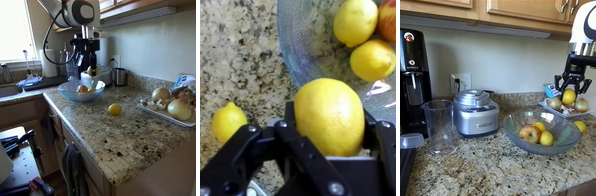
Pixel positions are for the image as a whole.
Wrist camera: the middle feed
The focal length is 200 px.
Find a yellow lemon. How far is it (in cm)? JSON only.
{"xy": [329, 117], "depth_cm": 12.6}
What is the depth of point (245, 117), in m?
0.34
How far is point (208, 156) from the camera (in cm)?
39.7
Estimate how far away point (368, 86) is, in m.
0.36
